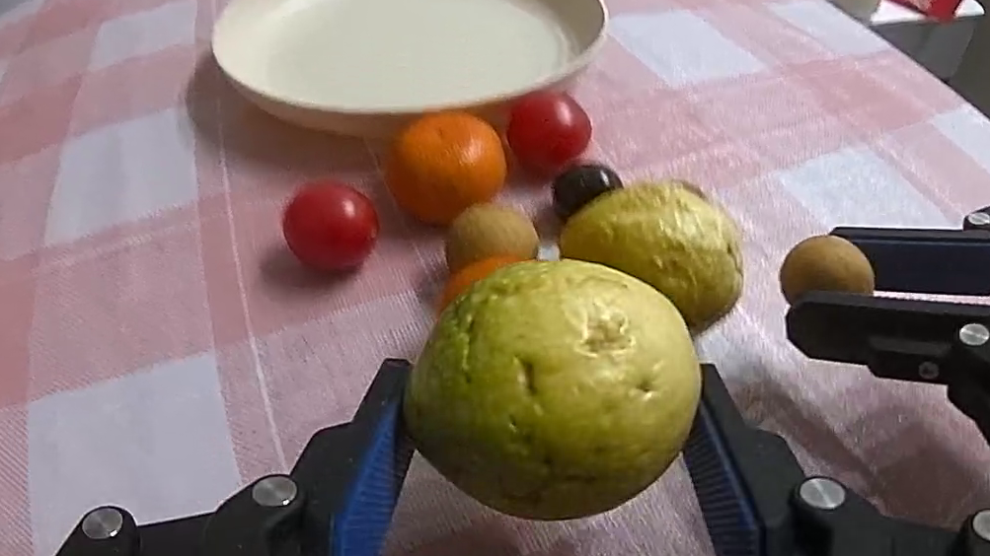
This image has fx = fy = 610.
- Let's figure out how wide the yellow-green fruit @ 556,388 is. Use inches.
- 1.9 inches.
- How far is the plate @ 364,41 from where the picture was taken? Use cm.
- 30.1 centimeters.
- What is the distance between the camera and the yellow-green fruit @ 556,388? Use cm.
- 9.3 centimeters.
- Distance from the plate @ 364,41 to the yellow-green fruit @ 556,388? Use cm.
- 25.9 centimeters.
